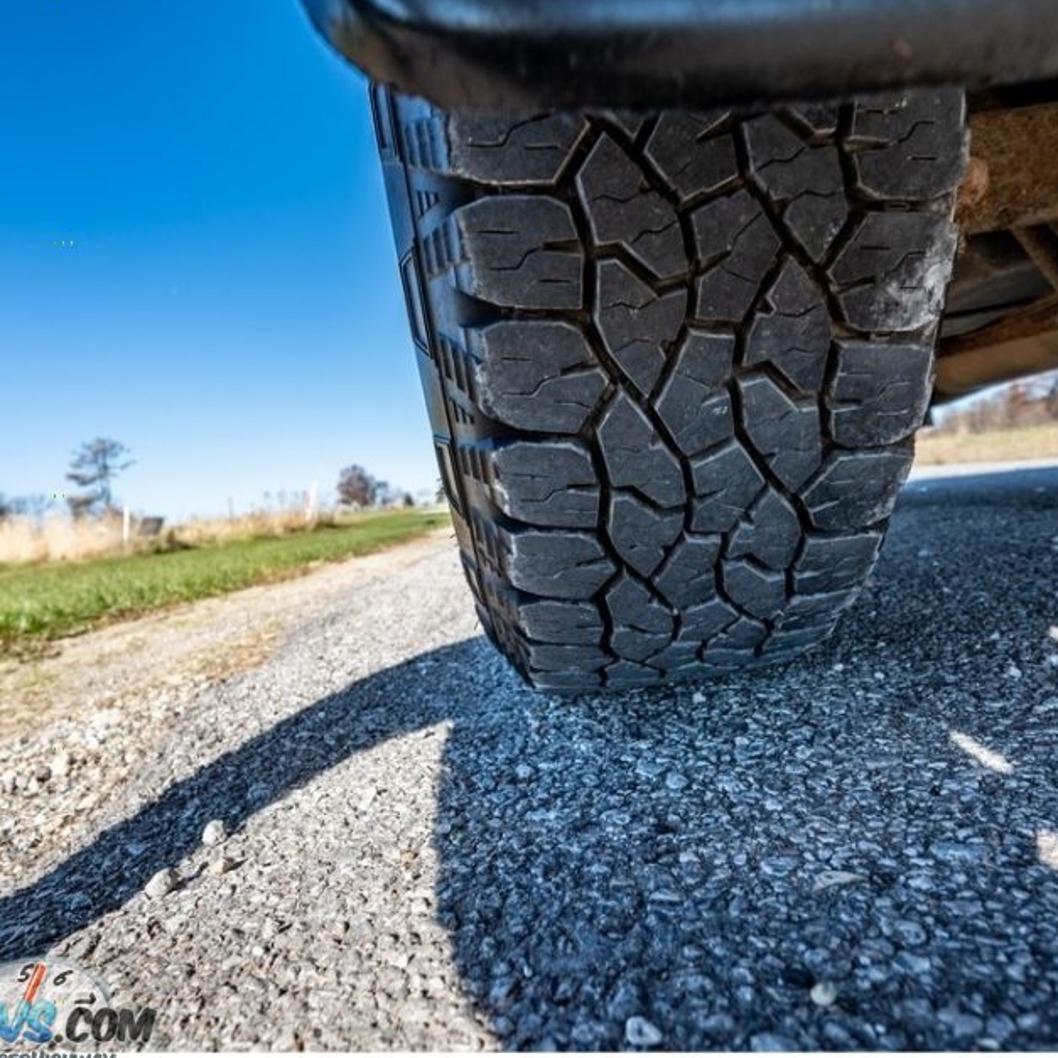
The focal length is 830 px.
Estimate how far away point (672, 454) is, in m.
0.394
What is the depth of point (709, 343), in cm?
37.3
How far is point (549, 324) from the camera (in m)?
0.355
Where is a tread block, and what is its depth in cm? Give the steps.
Location: (630, 211)
Edge pixels: (589, 152), (679, 275)
Apparent span = √((679 - 589)² + (275 - 152)²) = 152 px
Actual span ≈ 6.2 cm
Depth = focal length × actual span / apparent span = 830 × 6.2 / 152 = 33.9 cm
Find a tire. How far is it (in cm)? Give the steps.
Location: (672, 367)
Edge pixels: (596, 685), (733, 113)
Apparent span = √((733 - 596)² + (685 - 113)²) = 588 px
Actual span ≈ 26.6 cm
Depth = focal length × actual span / apparent span = 830 × 26.6 / 588 = 37.5 cm
